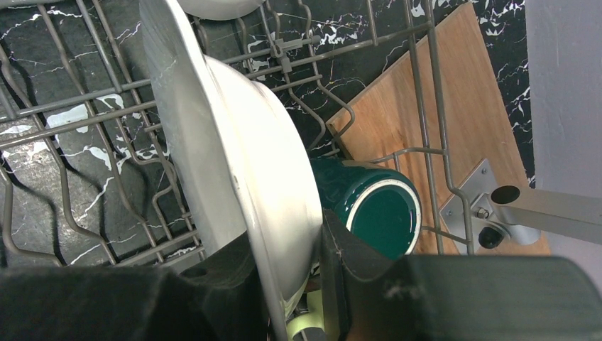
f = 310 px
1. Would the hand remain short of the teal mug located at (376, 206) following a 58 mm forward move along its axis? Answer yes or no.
No.
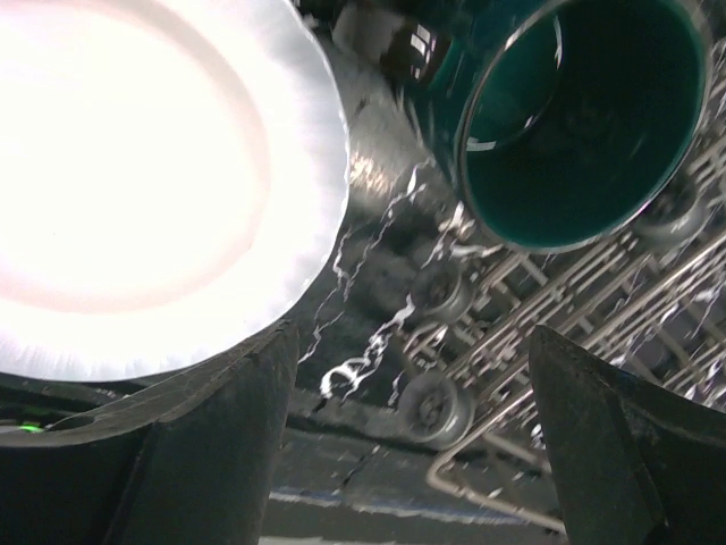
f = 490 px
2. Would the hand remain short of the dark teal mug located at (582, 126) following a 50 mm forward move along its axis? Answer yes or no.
Yes.
